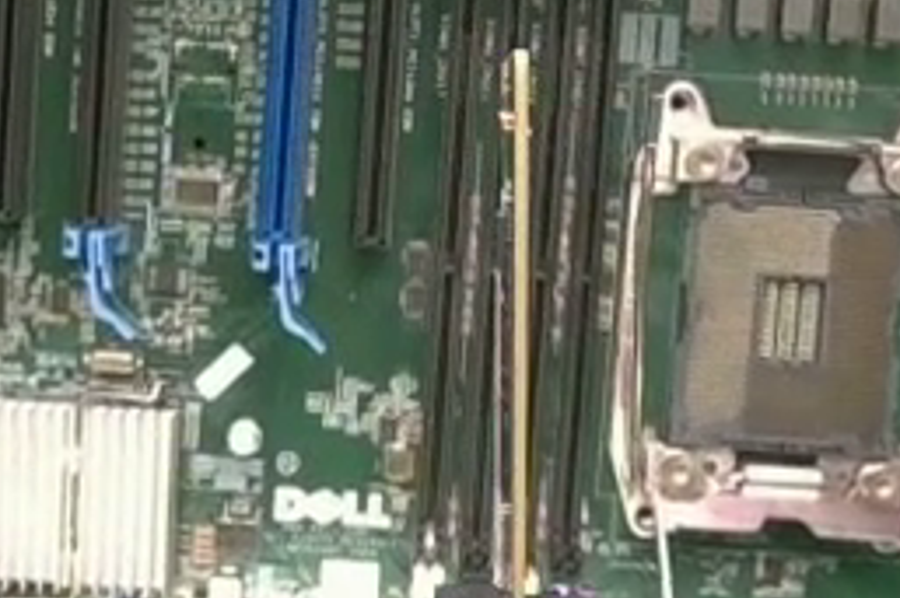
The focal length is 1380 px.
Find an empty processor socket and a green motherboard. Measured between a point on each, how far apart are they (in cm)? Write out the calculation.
Empty processor socket: at (786, 312), depth ≈ 31.2 cm
Green motherboard: at (194, 365), depth ≈ 31.3 cm
Offset in the image plane ≈ 13.4 cm
Depth offset = 31.3 − 31.2 = 0.1 cm
Distance = √(offset in the image plane² + depth offset²) = √(13.4² + 0.1²) = 13.4 cm
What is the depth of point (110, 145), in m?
0.30
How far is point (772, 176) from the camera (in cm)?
31.0
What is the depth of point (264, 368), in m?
0.31
